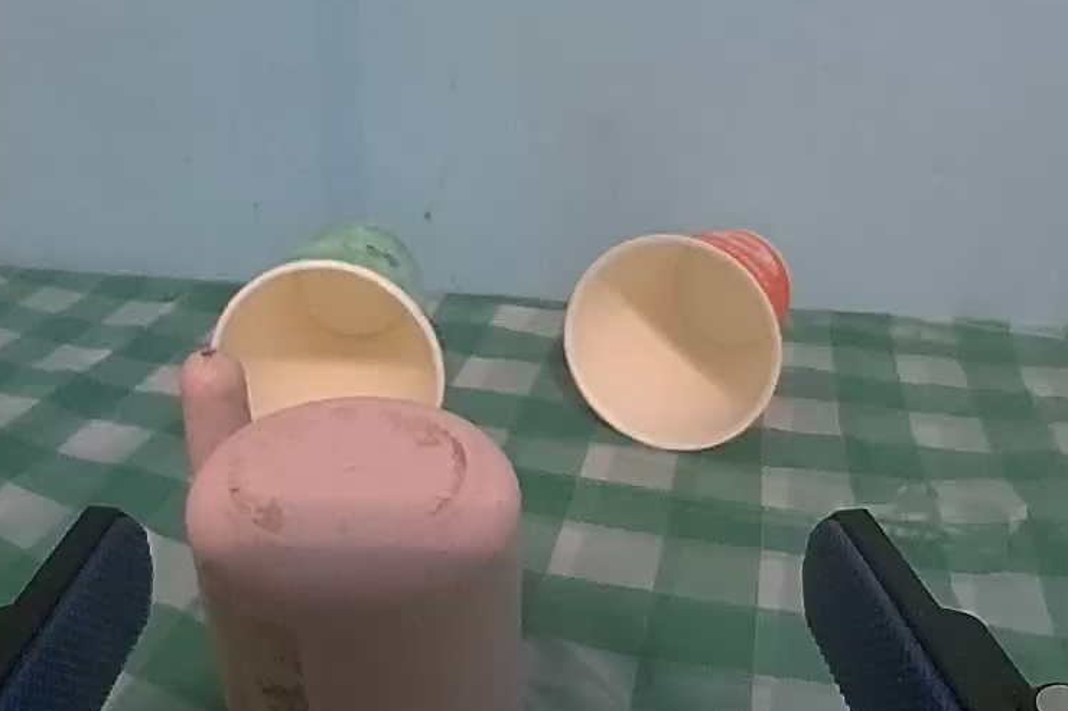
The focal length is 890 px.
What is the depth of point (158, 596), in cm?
25.9
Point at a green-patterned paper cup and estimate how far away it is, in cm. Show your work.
Pixel: (272, 326)
Edge pixels: (217, 326), (424, 312)
Size in pixels = sqrt((424 - 217)**2 + (326 - 312)**2) = 207 px
Real size ~ 7.5 cm
Depth = focal length * real size / size in pixels = 890 * 7.5 / 207 = 32.2 cm
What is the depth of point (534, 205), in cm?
45.2
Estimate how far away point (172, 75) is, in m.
0.464
